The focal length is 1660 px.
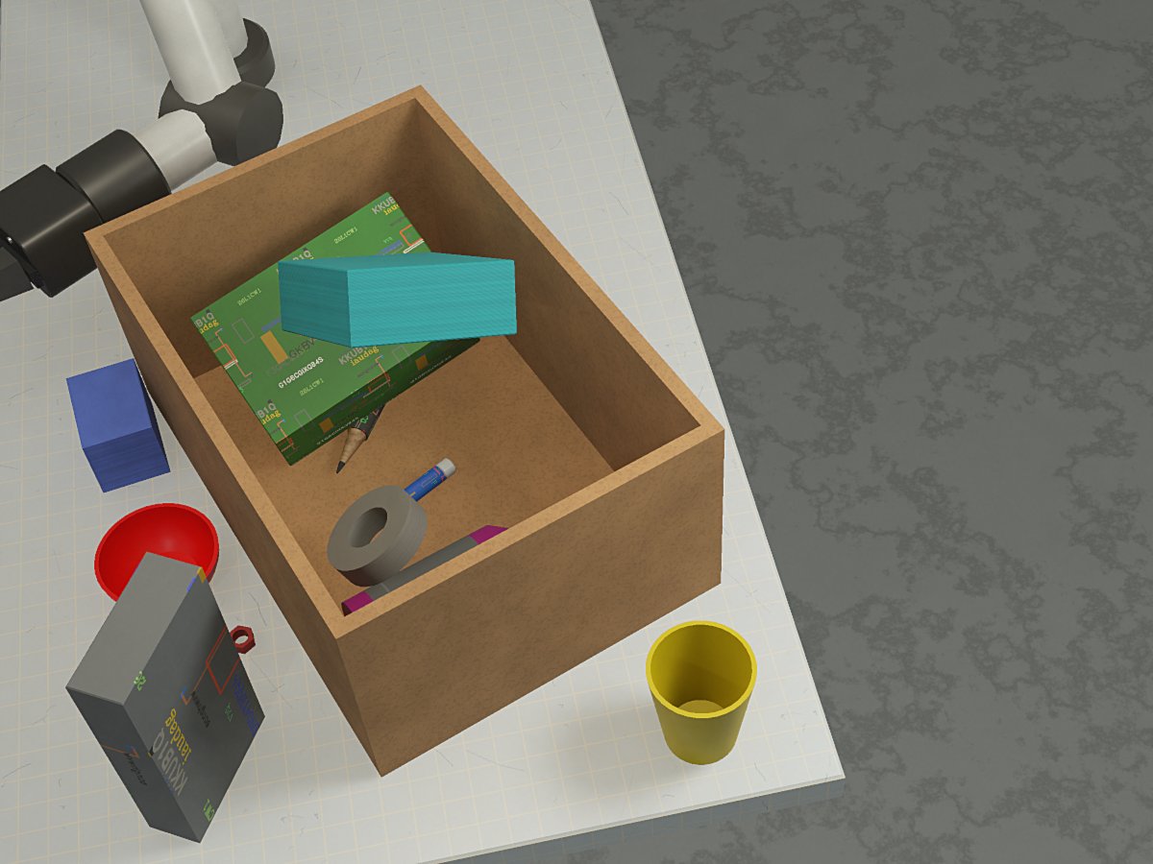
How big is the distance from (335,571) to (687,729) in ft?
0.945

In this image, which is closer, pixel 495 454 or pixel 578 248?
pixel 495 454

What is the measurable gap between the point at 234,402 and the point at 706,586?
0.385 m

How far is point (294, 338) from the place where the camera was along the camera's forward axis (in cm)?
115.5

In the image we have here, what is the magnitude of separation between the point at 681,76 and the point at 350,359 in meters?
1.519

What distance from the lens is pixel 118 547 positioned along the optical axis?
1.144 m

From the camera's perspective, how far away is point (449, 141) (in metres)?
1.165

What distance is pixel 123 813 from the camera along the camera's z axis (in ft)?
3.422

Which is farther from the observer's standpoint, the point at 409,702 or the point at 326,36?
the point at 326,36

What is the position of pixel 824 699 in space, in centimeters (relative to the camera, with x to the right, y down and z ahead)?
(28.1, 30.3, 188.3)

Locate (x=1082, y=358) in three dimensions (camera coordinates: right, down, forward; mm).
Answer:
(659, -96, 2167)

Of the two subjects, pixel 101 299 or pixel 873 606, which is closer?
pixel 101 299

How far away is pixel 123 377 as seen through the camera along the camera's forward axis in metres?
1.193

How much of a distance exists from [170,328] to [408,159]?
0.213m

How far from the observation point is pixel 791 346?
2207 mm

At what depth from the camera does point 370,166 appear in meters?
1.209

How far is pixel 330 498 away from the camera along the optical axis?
1.181 metres
